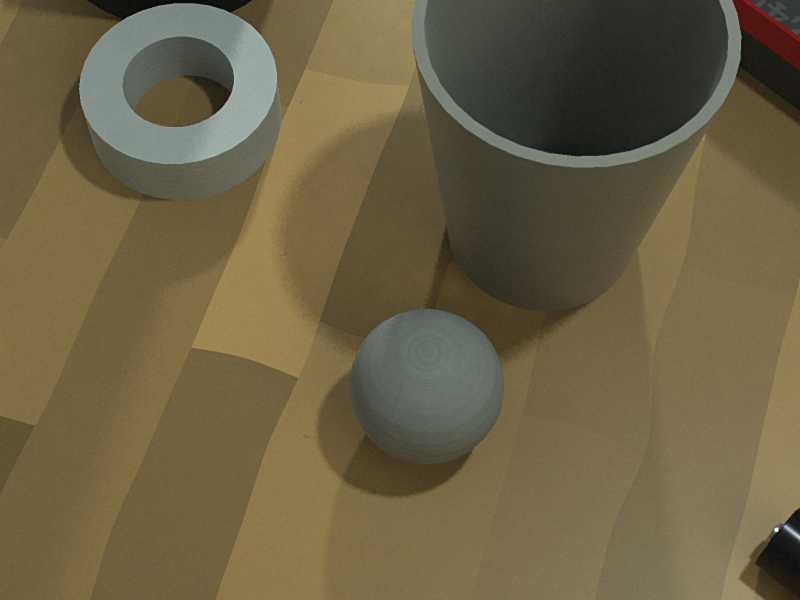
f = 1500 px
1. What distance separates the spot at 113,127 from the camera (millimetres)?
424 mm
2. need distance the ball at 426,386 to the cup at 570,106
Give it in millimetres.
103 mm
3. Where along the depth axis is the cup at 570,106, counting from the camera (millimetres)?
423 mm
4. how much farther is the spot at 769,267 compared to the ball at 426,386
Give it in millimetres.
60 mm
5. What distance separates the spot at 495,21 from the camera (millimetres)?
391 mm
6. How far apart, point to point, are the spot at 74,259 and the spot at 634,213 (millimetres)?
161 mm
